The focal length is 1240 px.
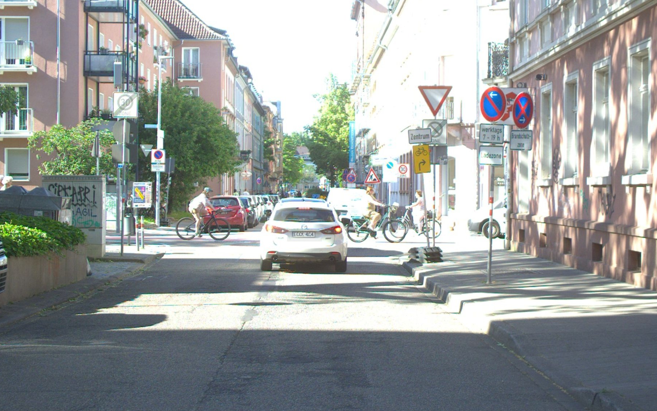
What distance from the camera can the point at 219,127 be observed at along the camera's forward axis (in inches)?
2500

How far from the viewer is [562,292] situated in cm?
1813

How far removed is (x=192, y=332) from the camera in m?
14.4

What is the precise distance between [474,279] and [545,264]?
321 cm

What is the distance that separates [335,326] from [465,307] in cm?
334

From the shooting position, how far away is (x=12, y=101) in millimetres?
44748

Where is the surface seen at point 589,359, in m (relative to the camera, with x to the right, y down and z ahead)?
(2.46, 1.44, 11.73)

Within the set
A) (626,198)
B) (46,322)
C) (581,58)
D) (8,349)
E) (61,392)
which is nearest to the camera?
(61,392)

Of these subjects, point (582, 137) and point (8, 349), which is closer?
point (8, 349)

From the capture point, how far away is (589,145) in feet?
75.6

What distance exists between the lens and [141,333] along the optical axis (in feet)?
47.0

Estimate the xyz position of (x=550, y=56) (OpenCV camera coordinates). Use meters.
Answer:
(4.75, -3.16, 26.61)

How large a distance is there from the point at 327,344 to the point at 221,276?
11328 mm

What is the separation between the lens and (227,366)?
11527 mm

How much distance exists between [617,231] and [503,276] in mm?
2332

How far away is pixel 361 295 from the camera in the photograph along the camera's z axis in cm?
2021

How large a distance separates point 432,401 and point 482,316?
6.80m

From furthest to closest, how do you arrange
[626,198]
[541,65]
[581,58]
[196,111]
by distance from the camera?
[196,111] → [541,65] → [581,58] → [626,198]

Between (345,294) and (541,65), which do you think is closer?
(345,294)

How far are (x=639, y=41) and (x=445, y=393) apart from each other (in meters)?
10.8

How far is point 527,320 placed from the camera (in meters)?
14.6

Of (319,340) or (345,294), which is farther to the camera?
(345,294)

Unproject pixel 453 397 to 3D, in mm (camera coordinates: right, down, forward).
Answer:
(990, 1508, 9830)
